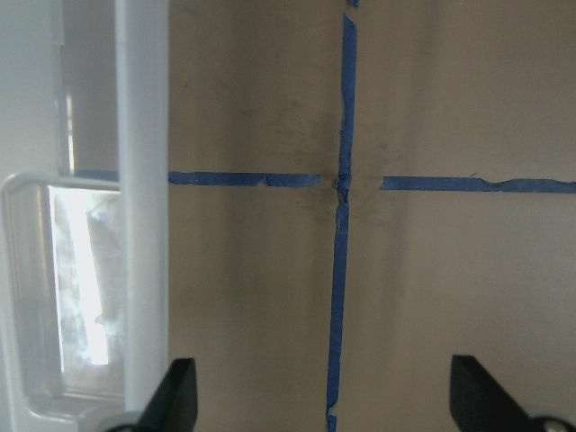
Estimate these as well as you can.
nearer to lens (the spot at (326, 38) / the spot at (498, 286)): the spot at (326, 38)
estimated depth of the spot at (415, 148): 11.9in
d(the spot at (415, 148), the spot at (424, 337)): 6.1in
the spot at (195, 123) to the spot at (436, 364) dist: 10.7in
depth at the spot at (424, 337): 13.4in
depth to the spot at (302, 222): 12.5in
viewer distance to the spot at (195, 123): 11.8in
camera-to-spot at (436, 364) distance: 13.6in
